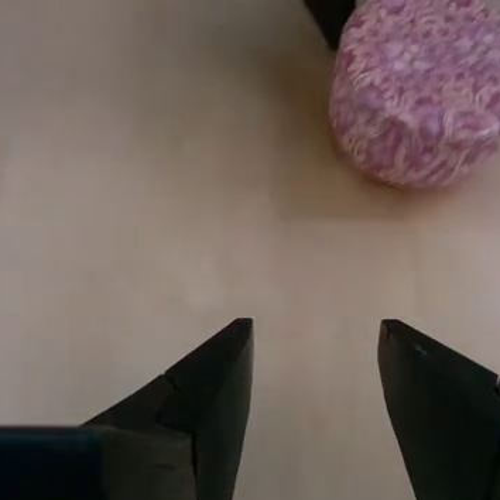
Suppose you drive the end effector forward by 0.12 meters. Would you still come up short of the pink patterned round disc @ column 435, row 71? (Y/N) N
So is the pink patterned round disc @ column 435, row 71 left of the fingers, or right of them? right
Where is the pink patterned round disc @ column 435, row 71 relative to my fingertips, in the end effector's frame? 0.041 meters right, 0.062 meters up, 0.057 meters forward
